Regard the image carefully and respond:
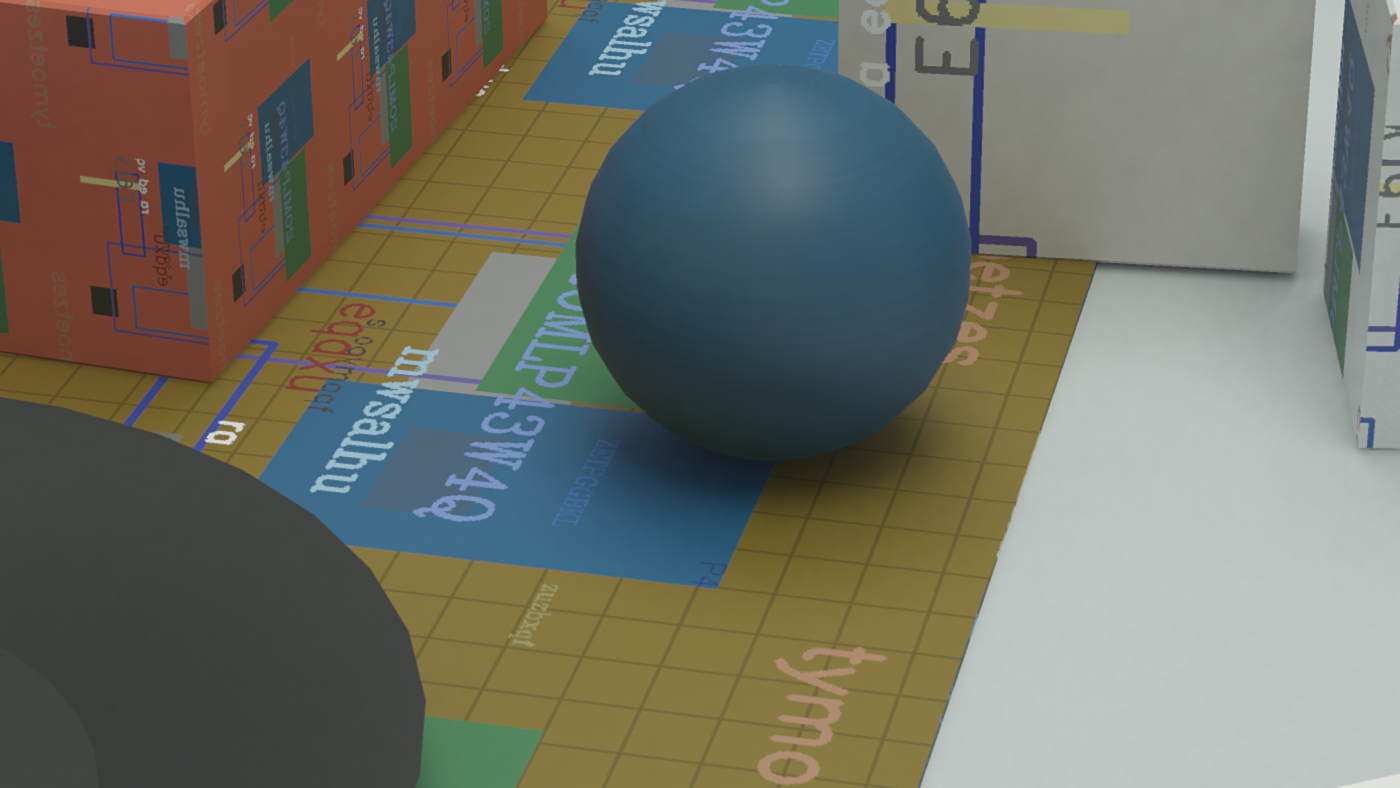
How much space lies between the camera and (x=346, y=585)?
1.939 feet

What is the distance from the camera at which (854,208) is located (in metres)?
0.62

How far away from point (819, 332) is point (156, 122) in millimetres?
125

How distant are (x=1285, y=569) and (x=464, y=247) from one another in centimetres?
18.4

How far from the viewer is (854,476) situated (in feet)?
2.14

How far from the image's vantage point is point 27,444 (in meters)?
0.63

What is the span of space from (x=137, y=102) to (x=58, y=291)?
0.141 ft

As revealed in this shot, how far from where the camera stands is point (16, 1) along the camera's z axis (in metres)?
0.66

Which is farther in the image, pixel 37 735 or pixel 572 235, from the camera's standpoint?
pixel 572 235

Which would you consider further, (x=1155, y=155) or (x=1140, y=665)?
(x=1155, y=155)

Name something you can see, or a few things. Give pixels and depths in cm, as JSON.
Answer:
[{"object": "ball", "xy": [773, 261], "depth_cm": 61.7}]

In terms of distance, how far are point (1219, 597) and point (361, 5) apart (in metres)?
0.21

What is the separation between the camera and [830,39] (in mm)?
821

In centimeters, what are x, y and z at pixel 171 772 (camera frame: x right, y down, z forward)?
(-7.7, 5.5, 56.1)

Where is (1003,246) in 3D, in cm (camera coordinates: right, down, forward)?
(5.7, -2.8, 72.5)

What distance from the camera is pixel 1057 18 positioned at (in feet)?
2.30

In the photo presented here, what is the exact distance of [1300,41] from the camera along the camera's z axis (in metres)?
0.70

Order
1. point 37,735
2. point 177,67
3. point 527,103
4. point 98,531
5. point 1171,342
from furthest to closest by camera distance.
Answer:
point 527,103 → point 1171,342 → point 177,67 → point 98,531 → point 37,735
